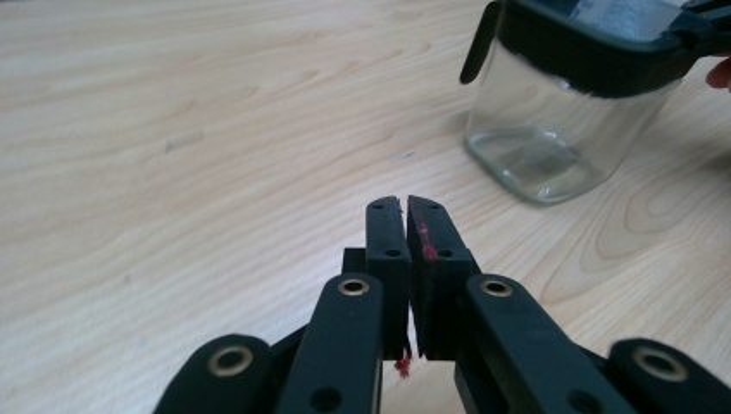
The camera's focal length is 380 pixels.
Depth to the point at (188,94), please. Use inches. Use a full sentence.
The point at (188,94) sits 9.8in from the camera.

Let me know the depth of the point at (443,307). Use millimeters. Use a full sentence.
The depth of the point at (443,307) is 77mm.

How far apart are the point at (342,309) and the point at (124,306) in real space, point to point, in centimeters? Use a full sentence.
The vector from the point at (342,309) to the point at (124,306) has a length of 12.1cm.

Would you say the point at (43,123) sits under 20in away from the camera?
Yep.

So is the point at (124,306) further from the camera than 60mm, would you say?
Yep.

